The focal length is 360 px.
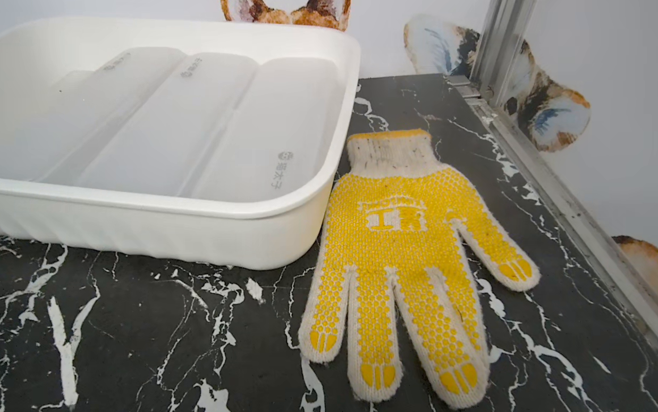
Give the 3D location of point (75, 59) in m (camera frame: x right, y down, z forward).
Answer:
(-0.265, -0.140, 0.387)

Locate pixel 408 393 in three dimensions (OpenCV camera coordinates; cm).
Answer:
(4.4, 9.7, 19.0)

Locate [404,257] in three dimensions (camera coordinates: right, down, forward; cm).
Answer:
(5.3, 3.5, 24.9)

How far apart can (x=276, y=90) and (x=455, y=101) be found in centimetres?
20.9

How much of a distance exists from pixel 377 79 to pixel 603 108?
0.232m

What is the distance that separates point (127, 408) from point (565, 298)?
0.274 metres

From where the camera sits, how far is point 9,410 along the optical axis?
18.2 cm

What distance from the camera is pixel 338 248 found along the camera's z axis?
0.255m

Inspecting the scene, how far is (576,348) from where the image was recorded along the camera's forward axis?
207 millimetres

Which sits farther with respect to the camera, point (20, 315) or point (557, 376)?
point (20, 315)

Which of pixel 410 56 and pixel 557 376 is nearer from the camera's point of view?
pixel 557 376

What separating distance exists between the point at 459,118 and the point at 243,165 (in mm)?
248

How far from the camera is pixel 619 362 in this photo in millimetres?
201

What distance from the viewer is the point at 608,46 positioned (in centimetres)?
35.3

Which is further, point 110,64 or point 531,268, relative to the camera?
point 110,64

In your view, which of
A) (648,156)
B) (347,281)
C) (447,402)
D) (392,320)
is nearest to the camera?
(447,402)

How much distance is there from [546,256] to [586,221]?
13.4cm

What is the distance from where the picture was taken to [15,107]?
0.358 m

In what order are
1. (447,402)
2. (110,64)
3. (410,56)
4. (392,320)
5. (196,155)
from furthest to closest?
(410,56) > (110,64) > (196,155) > (392,320) > (447,402)

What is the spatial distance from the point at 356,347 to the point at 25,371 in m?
0.196

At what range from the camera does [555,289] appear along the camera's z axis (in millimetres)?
235

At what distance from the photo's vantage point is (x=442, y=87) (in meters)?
0.439

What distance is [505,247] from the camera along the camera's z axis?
0.252 m
